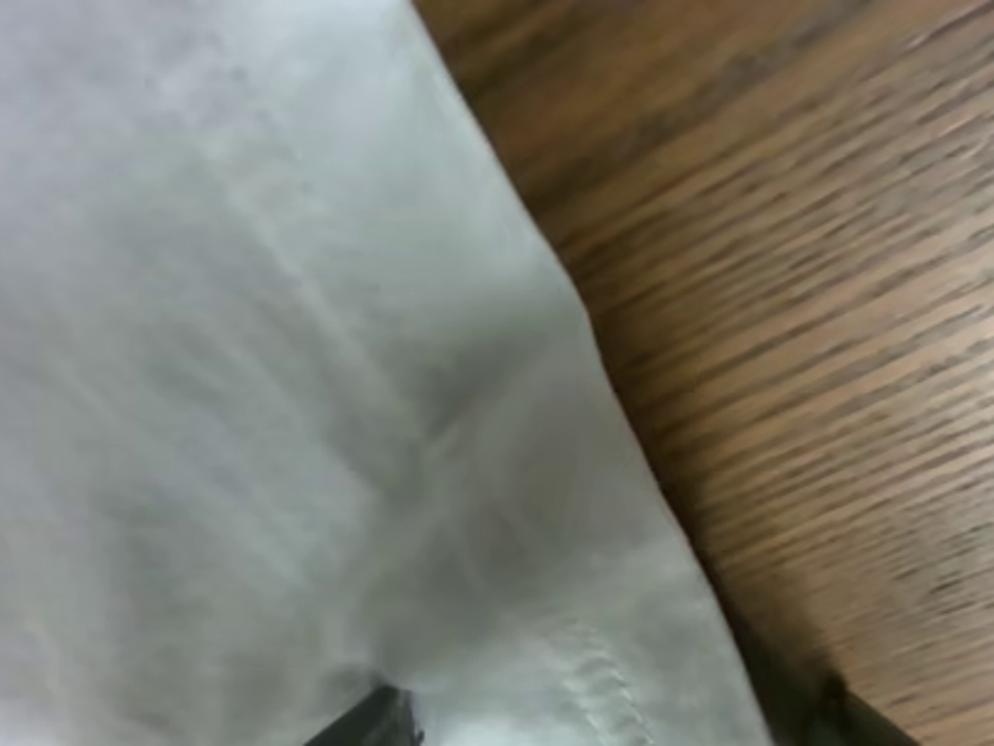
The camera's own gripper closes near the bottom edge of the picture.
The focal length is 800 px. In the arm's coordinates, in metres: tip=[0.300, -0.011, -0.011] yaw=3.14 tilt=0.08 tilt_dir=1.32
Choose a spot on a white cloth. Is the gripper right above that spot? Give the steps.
White cloth: at (236, 462)
Where the gripper would land: (607, 731)
Error right in the picture ≈ -0.038 m
Error up in the picture ≈ 0.035 m
Picture right, in the arm's axes = (cos(yaw), sin(yaw)) = (cos(3.14), sin(3.14)) = (-1.000, 0.002)
Picture up, in the arm's axes = (-sin(yaw), cos(yaw)) = (-0.002, -1.000)
Move = error right * picture right + error up * picture up = -0.038 * (-1.000, 0.002) + 0.035 * (-0.002, -1.000) = (0.038, -0.035) m
Goal = tip + move = (0.300, -0.011) + (0.038, -0.035) = (0.338, -0.046) m
Distance to move = sqrt(0.038^2 + (-0.035)^2) = 0.052 m
Lined up (within 0.02 m)? 0.052 >= 0.02, so no
